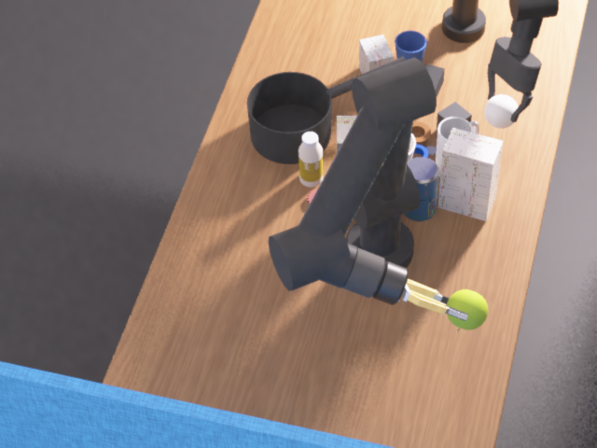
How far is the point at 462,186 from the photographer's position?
2760 mm

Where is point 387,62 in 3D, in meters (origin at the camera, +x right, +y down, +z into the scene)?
(0.184, -0.334, 2.994)

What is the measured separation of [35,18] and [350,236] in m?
1.772

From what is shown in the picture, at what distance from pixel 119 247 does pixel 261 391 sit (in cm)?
115.2

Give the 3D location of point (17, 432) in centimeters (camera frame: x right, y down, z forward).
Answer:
(-39.8, 29.5, 205.6)

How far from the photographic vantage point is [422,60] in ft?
9.948

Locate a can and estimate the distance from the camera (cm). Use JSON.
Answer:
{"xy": [425, 187], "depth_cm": 273.1}

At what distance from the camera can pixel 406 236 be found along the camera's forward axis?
2748mm

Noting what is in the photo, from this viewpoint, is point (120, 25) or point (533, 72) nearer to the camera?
point (533, 72)

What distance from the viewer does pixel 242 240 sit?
110.13 inches

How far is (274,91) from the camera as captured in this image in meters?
2.976

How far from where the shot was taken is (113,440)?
6.550 feet

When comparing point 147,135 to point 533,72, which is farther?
point 147,135

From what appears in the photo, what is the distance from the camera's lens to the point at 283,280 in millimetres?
2431

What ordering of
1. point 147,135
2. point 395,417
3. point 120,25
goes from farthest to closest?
point 120,25 → point 147,135 → point 395,417

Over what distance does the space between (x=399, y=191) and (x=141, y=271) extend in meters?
1.167

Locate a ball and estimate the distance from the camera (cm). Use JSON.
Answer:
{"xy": [500, 111], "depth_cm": 284.3}

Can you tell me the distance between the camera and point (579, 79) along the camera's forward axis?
156.24 inches

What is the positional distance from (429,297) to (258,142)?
596 millimetres
